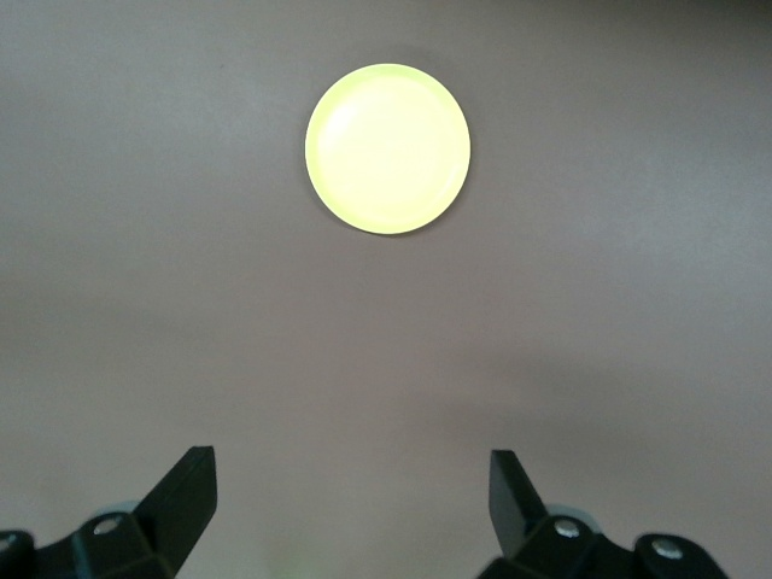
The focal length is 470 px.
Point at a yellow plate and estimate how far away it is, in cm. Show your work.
Location: (387, 138)
Edges: (387, 64), (387, 233)
Size in pixels = 233 − 64 = 169 px
Real size ≈ 18.6 cm
Depth = focal length × real size / size in pixels = 470 × 18.6 / 169 = 51.7 cm
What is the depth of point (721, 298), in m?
0.551
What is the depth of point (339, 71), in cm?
52.8
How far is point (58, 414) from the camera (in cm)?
60.1
